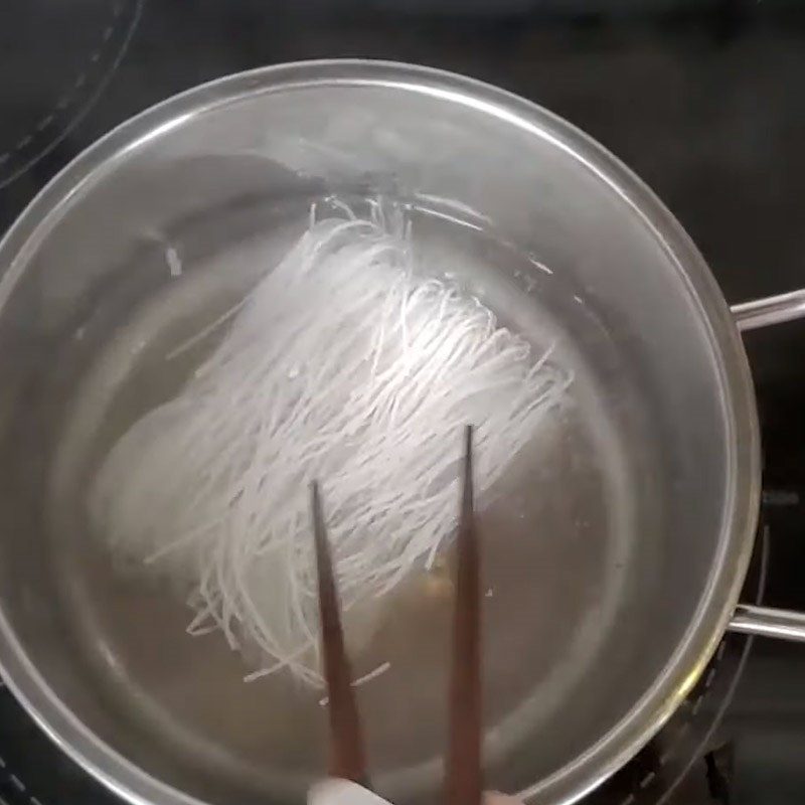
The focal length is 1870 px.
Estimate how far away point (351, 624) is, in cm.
58.1
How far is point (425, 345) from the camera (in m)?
0.614
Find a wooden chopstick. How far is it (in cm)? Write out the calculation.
Position in the image: (335, 662)
Opposite edges: (314, 481), (353, 780)
Size in pixels = sqrt((353 - 314)**2 + (780 - 481)**2) = 302 px
Physical size ~ 8.7 cm
Depth = focal length * physical size / size in pixels = 1870 * 8.7 / 302 = 53.9 cm
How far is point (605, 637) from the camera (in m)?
0.580
